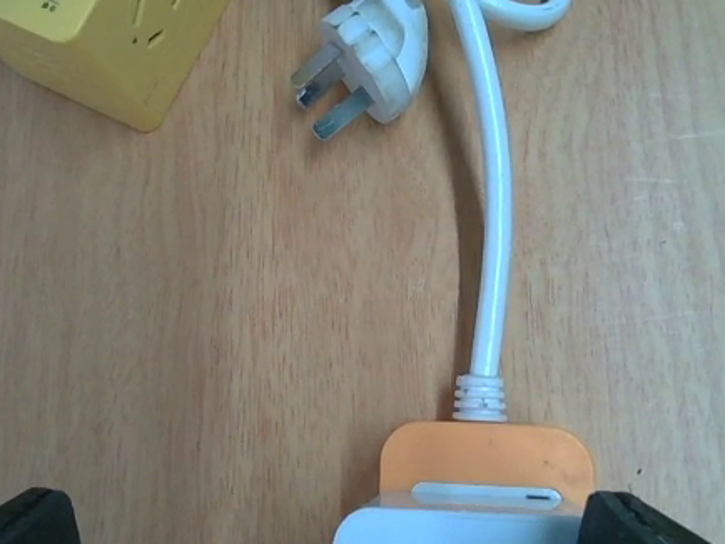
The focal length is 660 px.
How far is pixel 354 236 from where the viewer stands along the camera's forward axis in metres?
0.20

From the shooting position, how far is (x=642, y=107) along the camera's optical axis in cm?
19.6

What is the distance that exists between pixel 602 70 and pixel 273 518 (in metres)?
0.16

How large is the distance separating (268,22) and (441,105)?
65 millimetres

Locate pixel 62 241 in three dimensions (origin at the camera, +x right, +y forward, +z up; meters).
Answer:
(-0.098, 0.209, 0.010)

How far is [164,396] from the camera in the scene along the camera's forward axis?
0.19 metres

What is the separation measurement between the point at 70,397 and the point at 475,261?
0.428 feet

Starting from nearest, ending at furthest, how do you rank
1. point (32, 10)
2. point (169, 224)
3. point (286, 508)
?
point (32, 10) → point (286, 508) → point (169, 224)

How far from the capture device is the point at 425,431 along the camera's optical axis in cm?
15.5

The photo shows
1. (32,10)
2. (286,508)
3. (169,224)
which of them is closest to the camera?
(32,10)

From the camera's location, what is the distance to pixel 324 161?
0.20 metres

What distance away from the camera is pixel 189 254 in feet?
0.67

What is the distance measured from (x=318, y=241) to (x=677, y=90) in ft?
0.37

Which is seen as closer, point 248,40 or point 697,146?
point 697,146

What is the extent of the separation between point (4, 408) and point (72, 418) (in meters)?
0.02

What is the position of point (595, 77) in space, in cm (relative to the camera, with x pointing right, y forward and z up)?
(6.9, 20.0, 5.8)

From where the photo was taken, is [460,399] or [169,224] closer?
[460,399]

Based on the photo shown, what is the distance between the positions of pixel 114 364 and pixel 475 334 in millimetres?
110

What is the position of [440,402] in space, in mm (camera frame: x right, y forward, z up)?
(22, 184, -37)

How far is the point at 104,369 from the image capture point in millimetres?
198

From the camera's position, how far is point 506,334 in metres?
0.19

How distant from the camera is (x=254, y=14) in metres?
0.22
